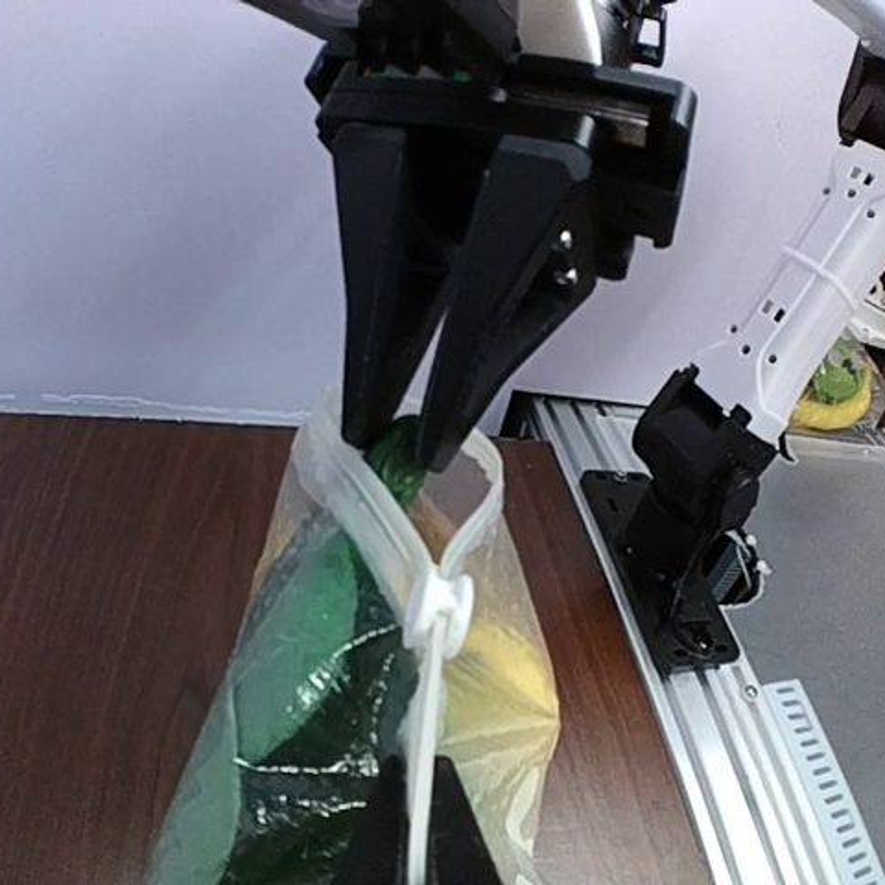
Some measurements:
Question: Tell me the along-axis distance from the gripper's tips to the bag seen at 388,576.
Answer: 4.0 centimetres

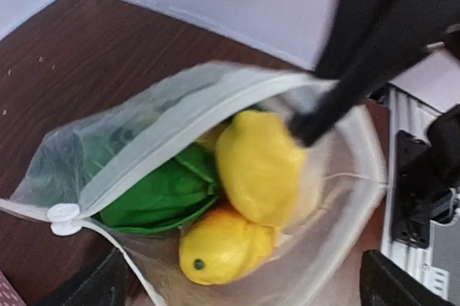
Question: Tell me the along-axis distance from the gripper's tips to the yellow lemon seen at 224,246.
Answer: 5.5 centimetres

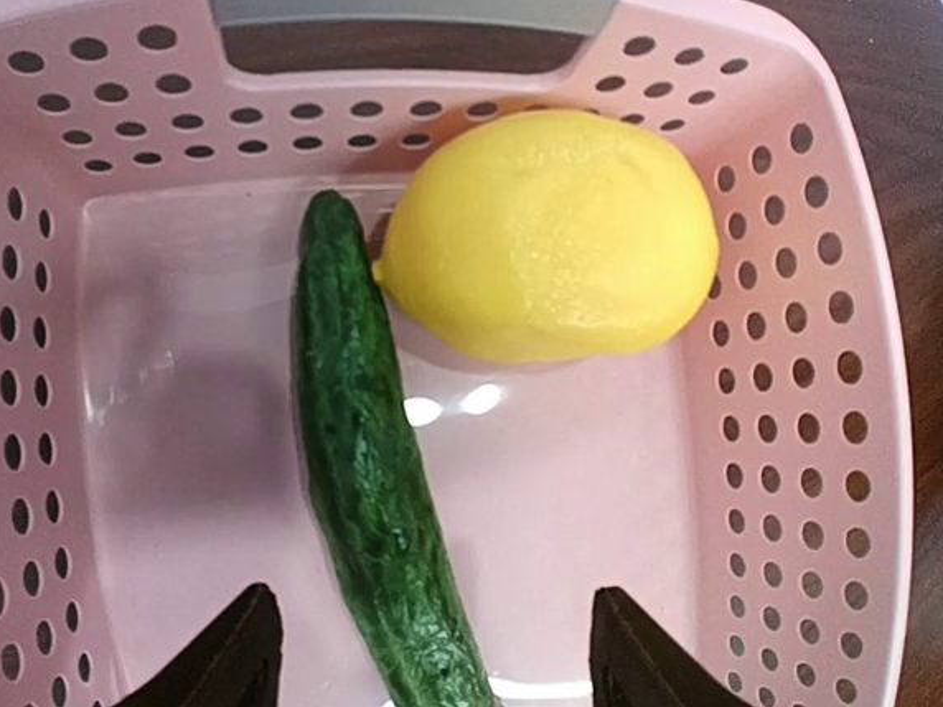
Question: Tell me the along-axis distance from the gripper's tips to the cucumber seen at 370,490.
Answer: 3.4 centimetres

